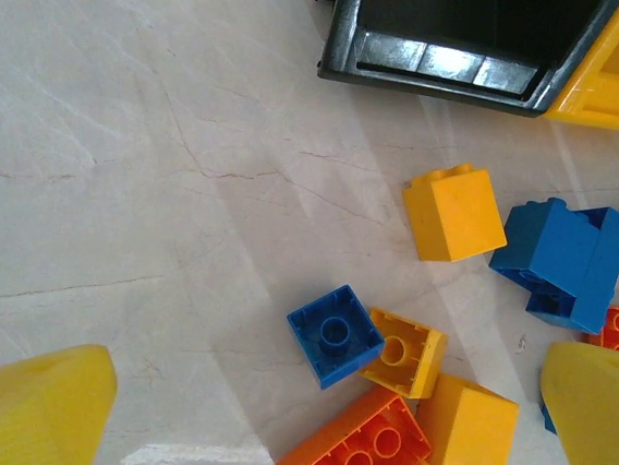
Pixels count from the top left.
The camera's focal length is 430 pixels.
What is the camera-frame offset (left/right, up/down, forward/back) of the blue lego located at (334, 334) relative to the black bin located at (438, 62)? Left by 4.9 cm, down by 12.4 cm, back by 0.7 cm
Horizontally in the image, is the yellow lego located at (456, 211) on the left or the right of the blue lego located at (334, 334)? Right
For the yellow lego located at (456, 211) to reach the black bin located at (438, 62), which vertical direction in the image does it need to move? Up
